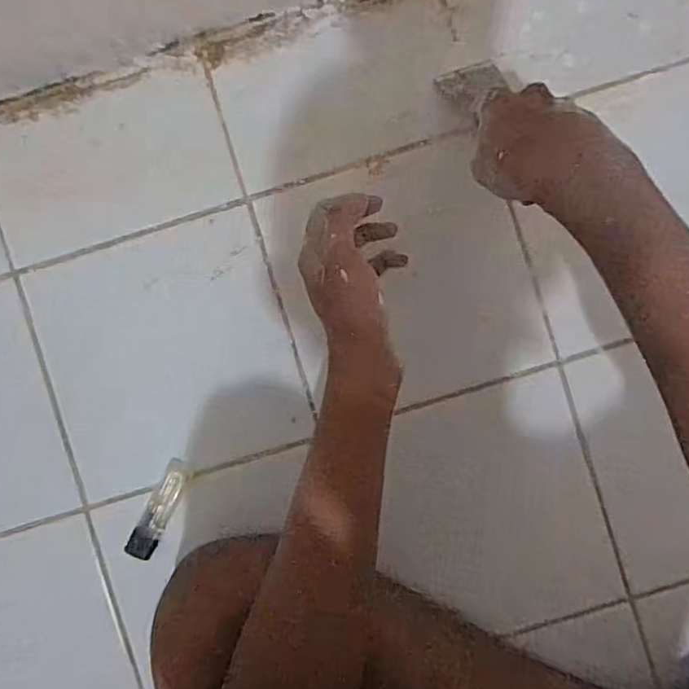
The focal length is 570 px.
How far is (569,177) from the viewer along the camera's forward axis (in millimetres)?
302

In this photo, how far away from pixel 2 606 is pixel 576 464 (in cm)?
55.0

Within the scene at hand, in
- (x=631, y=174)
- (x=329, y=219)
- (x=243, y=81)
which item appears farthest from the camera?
(x=243, y=81)

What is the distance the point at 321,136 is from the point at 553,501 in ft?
1.17

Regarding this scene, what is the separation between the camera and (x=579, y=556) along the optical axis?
0.49 metres

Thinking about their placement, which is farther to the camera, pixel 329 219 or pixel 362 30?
pixel 362 30

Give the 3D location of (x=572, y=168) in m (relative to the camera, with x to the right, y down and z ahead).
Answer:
(0.117, -0.091, 0.301)

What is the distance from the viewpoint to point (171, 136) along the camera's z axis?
1.495 ft

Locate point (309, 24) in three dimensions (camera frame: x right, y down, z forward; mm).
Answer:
(-28, -259, 452)

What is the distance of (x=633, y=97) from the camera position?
0.47 metres

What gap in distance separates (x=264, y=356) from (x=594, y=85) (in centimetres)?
34.5

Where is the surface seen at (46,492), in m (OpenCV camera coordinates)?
(-0.338, 0.167, 0.637)

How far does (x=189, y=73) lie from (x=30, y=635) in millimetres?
556

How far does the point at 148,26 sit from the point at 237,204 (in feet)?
0.50

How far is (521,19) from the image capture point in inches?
18.14

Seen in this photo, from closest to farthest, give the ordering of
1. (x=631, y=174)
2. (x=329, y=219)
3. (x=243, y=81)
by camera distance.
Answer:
1. (x=631, y=174)
2. (x=329, y=219)
3. (x=243, y=81)

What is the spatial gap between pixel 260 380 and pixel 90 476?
16.1 centimetres

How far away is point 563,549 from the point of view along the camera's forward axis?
1.624 ft

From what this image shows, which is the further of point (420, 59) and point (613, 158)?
point (420, 59)

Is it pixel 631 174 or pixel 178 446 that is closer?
pixel 631 174

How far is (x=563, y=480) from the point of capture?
494mm

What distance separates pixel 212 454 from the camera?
0.47 m

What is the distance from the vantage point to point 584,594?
0.49 meters
